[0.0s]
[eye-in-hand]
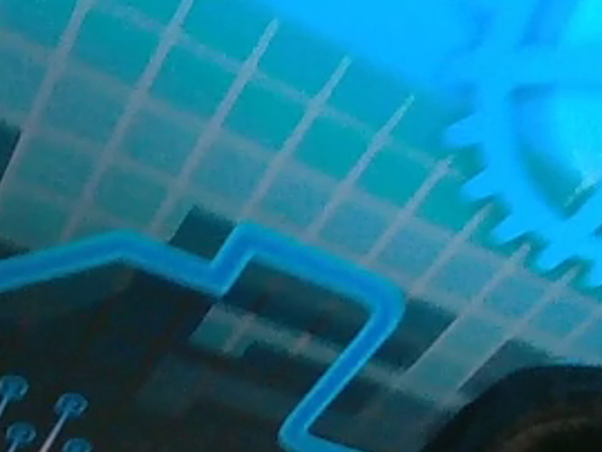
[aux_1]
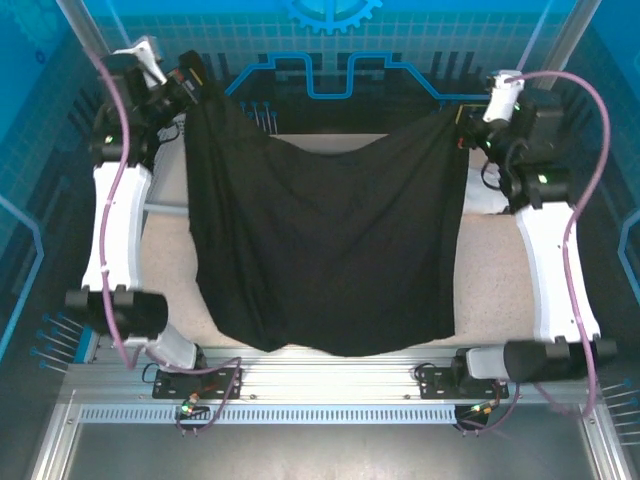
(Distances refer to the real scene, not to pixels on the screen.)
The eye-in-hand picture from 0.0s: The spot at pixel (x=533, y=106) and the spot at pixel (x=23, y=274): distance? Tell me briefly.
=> About 10.8 in, straight-line.
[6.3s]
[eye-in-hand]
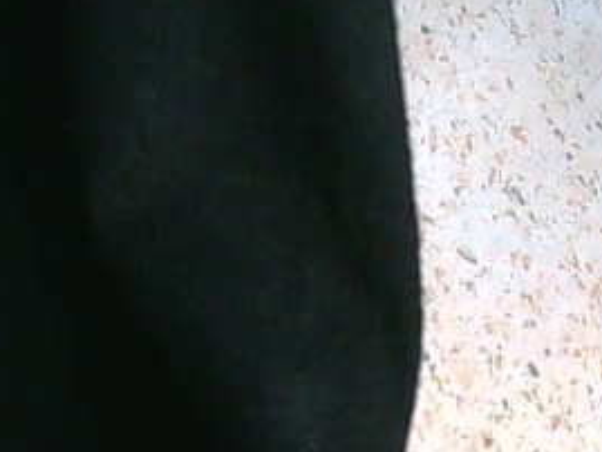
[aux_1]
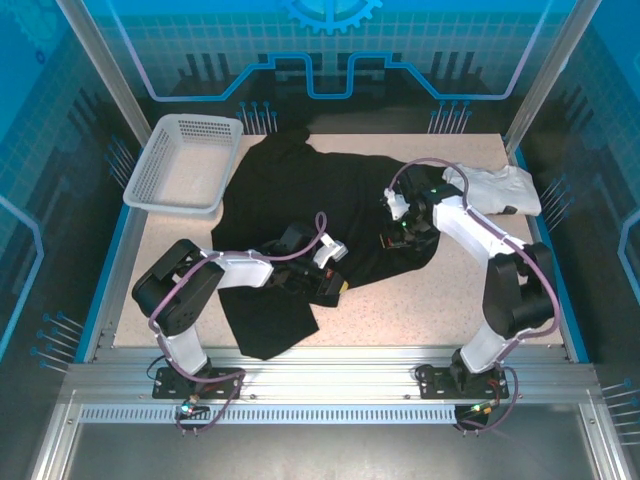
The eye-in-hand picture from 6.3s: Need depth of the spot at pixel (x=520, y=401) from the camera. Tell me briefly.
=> Close to 7.2 in.
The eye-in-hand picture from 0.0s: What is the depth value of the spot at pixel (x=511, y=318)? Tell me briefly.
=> 20.3 in, roughly.
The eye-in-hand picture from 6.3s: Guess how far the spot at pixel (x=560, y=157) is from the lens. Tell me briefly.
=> Around 8.6 in.
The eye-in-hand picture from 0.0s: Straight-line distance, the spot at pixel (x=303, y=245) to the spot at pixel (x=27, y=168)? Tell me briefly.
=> Around 5.7 in.
